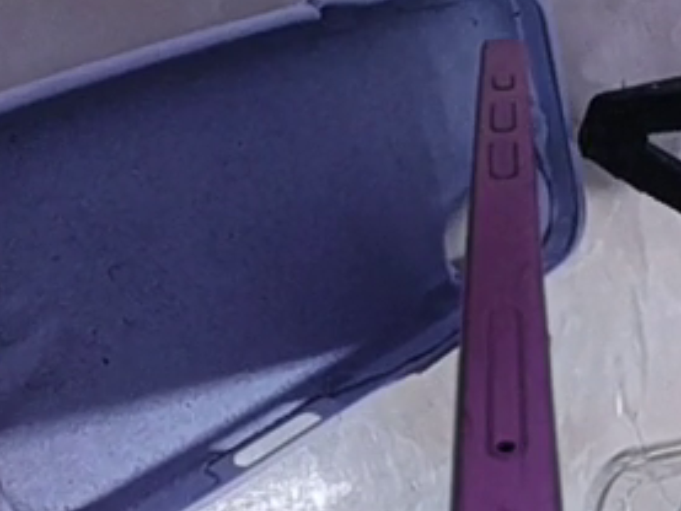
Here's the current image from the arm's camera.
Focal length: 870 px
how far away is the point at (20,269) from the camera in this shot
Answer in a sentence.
The z-distance from the camera to the point at (20,269) is 13.5 cm.
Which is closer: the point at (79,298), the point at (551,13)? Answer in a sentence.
Of the point at (79,298) and the point at (551,13), the lower depth value goes to the point at (79,298).
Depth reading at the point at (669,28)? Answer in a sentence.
Seen from the camera, the point at (669,28) lies at a depth of 25.0 cm.
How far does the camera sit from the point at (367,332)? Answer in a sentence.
The range from the camera to the point at (367,332) is 18.1 cm.
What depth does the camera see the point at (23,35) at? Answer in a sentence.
Looking through the camera, the point at (23,35) is about 13.2 cm away.
